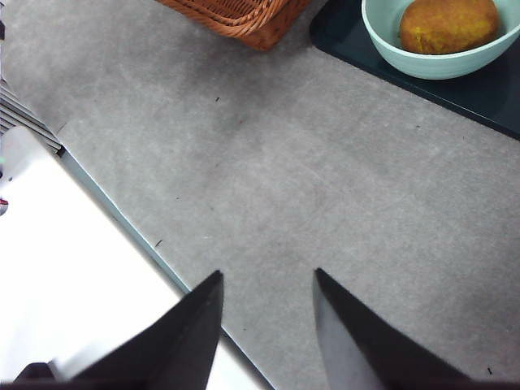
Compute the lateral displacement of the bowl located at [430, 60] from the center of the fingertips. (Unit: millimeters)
right 111mm
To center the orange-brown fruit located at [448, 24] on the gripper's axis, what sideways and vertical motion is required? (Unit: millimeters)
right 133mm; up 90mm
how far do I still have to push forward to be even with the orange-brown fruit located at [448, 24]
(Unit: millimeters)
about 191mm
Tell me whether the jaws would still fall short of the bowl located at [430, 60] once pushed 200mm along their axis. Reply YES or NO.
NO
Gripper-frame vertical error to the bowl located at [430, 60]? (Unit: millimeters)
up 66mm
